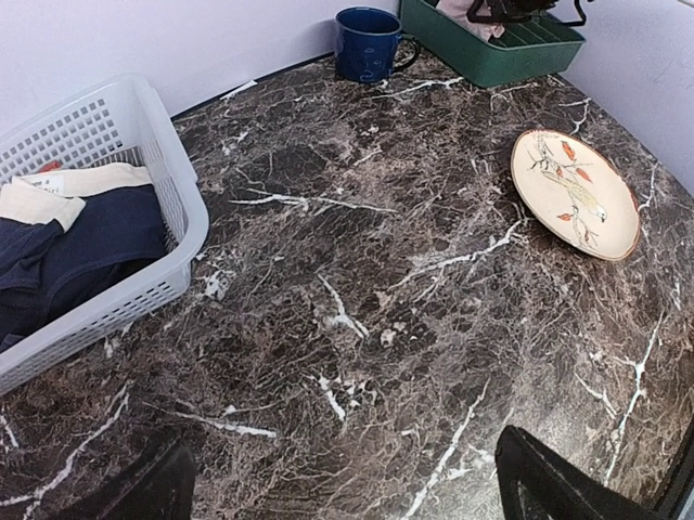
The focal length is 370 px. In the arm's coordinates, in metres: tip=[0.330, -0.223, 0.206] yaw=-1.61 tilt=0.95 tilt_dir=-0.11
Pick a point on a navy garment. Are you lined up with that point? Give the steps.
Navy garment: at (77, 249)
Where the gripper would land if it went straight down: (323, 457)
Gap right in the picture ≈ -0.223 m
Gap up in the picture ≈ 0.150 m
Picture right, in the arm's axes = (cos(yaw), sin(yaw)) = (cos(-1.61), sin(-1.61)) = (-0.039, -0.999)
Picture up, in the arm's axes = (-sin(yaw), cos(yaw)) = (0.999, -0.039)
Move = gap right × picture right + gap up × picture up = -0.223 × (-0.039, -0.999) + 0.150 × (0.999, -0.039) = (0.159, 0.217) m
Target = tip + move = (0.330, -0.223) + (0.159, 0.217) = (0.489, -0.006) m
Distance to move = √(0.159² + 0.217²) = 0.269 m
Lined up (within 0.02 m)? 0.269 ≥ 0.02, so no
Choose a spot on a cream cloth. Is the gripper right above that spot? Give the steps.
Cream cloth: at (64, 196)
Where the gripper would land if it went straight down: (323, 457)
Gap right in the picture ≈ -0.263 m
Gap up in the picture ≈ 0.209 m
Picture right, in the arm's axes = (cos(yaw), sin(yaw)) = (cos(-1.61), sin(-1.61)) = (-0.039, -0.999)
Picture up, in the arm's axes = (-sin(yaw), cos(yaw)) = (0.999, -0.039)
Move = gap right × picture right + gap up × picture up = -0.263 × (-0.039, -0.999) + 0.209 × (0.999, -0.039) = (0.219, 0.255) m
Target = tip + move = (0.330, -0.223) + (0.219, 0.255) = (0.549, 0.032) m
Distance to move = √(0.219² + 0.255²) = 0.336 m
Lined up (within 0.02 m)? 0.336 ≥ 0.02, so no
